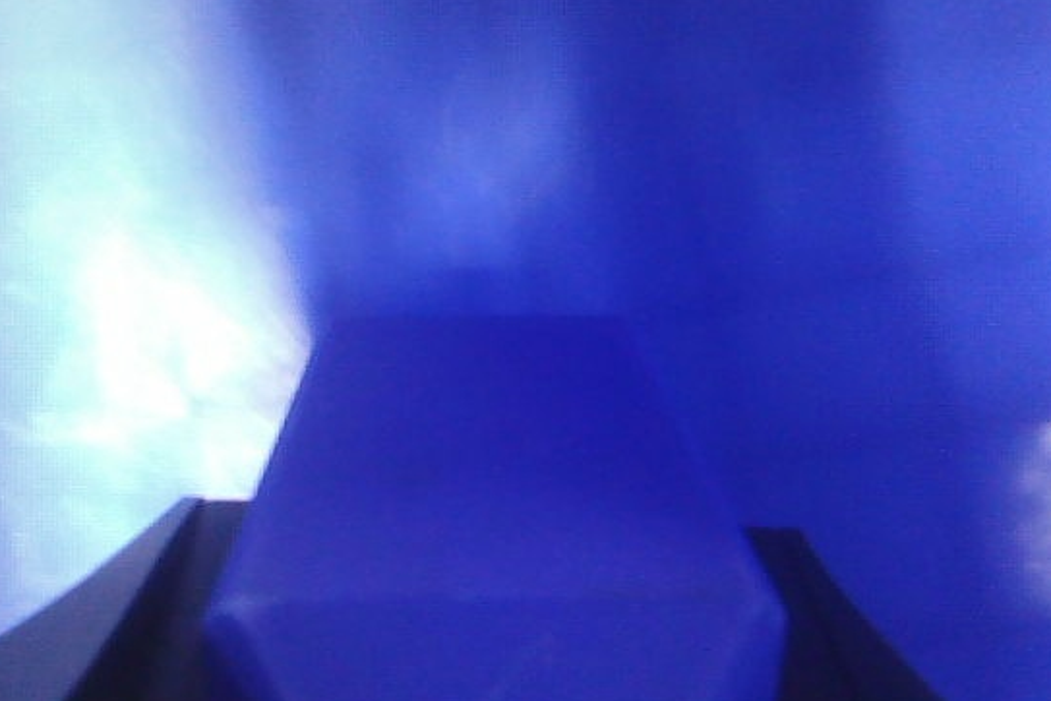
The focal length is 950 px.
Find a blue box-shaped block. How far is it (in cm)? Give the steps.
Pixel: (496, 607)
Endpoints: (215, 600), (777, 600)
Size in the image = 777 - 215 = 562 px
Real size: about 4.2 cm
Depth = focal length * real size / size in the image = 950 * 4.2 / 562 = 7.1 cm
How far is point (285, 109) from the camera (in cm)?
15.6
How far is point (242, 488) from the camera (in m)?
0.162
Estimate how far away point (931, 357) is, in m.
0.153
